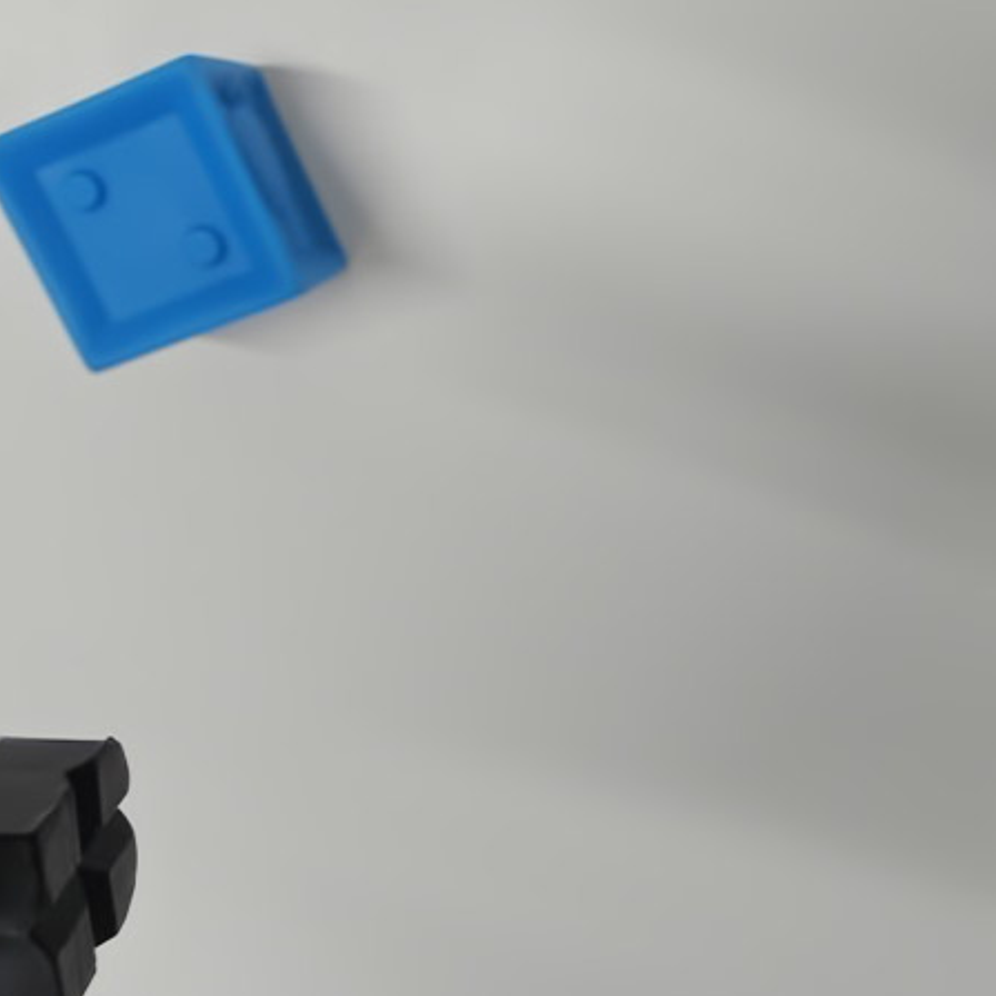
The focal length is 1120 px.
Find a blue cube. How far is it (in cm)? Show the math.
Pixel: (165, 210)
Opposite edges: (36, 264), (295, 151)
Apparent size = √((295 − 36)² + (264 − 151)²) = 283 px
True size ≈ 6.8 cm
Distance from the camera = focal length × true size / apparent size = 1120 × 6.8 / 283 = 26.9 cm
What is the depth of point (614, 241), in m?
0.303
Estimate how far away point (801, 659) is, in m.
0.337
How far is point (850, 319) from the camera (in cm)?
30.9
